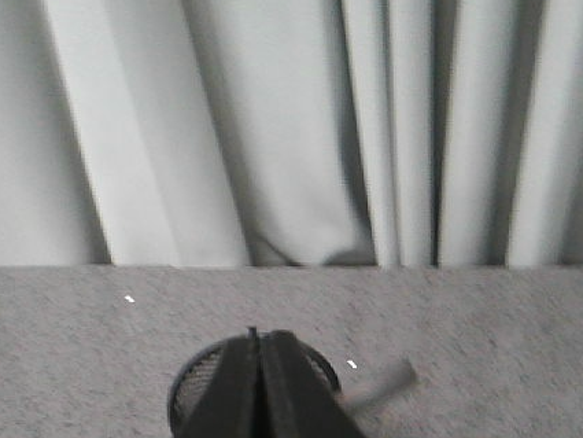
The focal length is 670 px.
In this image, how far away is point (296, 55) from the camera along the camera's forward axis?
1.716 ft

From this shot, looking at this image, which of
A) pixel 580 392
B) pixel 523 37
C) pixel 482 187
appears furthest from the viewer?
pixel 482 187

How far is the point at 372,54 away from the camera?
49.5 cm

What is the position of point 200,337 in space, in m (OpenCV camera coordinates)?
(-0.071, 0.092, 0.524)

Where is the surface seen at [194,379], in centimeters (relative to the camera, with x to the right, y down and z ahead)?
(-5.3, 8.7, 36.4)

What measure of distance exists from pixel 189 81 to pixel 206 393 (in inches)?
18.31

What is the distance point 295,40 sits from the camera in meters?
0.516

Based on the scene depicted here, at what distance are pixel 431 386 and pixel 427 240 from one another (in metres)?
0.149

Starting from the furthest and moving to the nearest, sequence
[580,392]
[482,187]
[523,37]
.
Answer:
[482,187] > [523,37] > [580,392]

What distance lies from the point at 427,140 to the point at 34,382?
350mm

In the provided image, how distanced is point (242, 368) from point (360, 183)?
1.646ft

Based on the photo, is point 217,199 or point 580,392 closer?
point 580,392

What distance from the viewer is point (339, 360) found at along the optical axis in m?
0.495

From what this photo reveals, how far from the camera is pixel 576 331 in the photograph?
19.92 inches

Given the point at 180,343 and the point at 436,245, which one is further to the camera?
the point at 436,245

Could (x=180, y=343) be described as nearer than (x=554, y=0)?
No

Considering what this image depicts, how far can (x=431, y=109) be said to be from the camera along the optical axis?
52.2 cm

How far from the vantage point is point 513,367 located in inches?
18.90

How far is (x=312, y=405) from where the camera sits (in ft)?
0.288

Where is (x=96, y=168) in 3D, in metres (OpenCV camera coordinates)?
(-0.168, -0.044, 0.573)

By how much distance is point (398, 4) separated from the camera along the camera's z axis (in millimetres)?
470

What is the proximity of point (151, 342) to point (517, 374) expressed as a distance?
0.882 ft

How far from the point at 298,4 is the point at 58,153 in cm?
25.2
